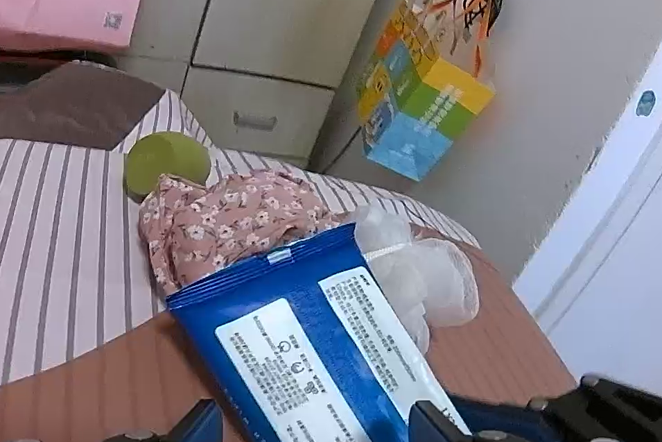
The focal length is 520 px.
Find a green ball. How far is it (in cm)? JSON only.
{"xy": [164, 160], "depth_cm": 26.0}
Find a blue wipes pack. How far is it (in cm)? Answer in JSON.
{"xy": [306, 375], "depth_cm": 17.3}
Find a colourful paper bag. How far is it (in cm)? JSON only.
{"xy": [420, 104], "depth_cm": 67.2}
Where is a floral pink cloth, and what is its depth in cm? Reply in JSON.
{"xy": [229, 222], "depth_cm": 20.2}
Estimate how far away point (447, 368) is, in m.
0.265
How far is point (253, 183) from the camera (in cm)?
21.8
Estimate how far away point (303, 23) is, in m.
0.933
